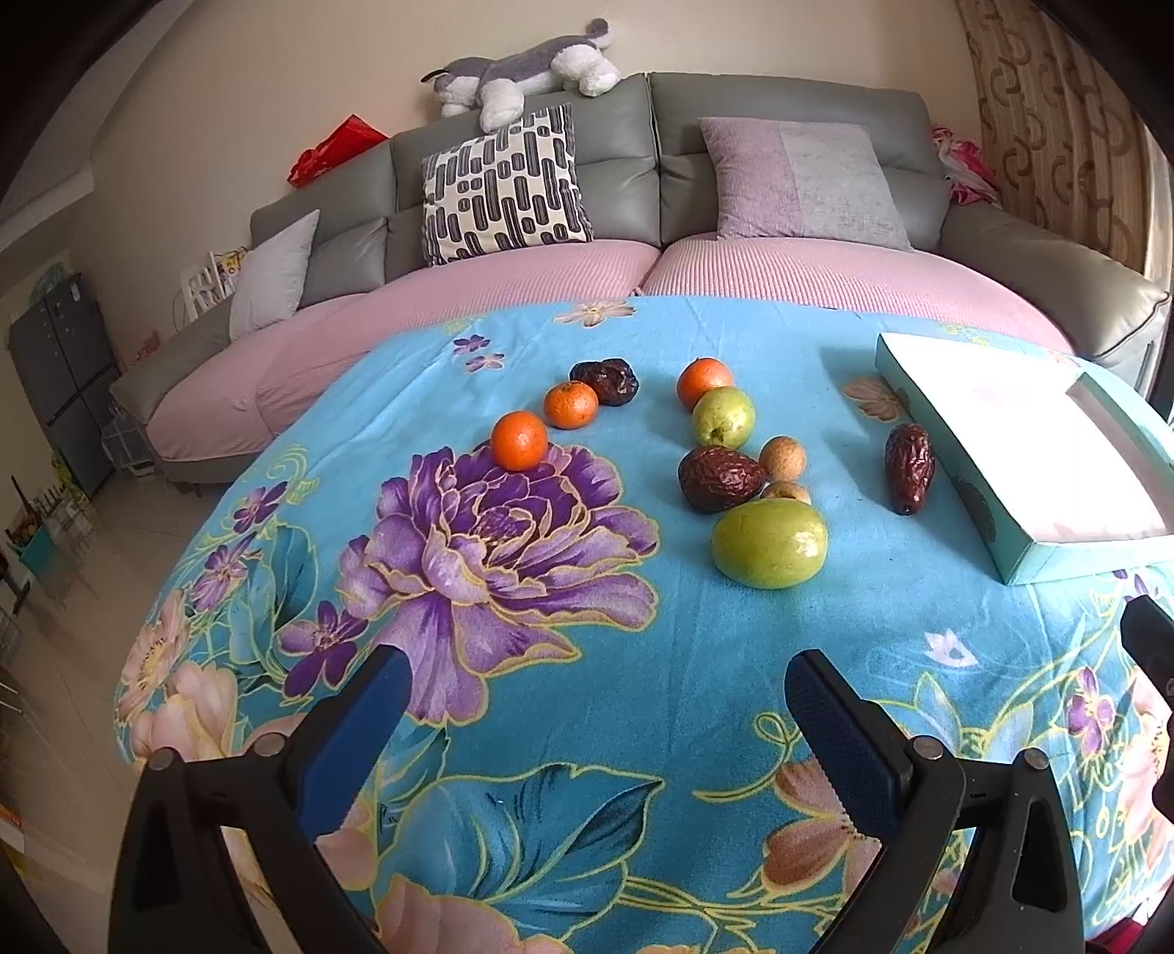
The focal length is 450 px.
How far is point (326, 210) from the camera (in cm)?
103.2
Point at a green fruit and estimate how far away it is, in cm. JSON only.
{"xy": [772, 541], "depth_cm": 17.3}
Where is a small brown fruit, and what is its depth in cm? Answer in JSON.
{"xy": [784, 459], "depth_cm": 22.3}
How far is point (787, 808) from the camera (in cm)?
11.6
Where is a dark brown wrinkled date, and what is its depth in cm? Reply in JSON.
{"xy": [910, 461], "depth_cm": 19.8}
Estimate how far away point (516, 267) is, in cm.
71.5
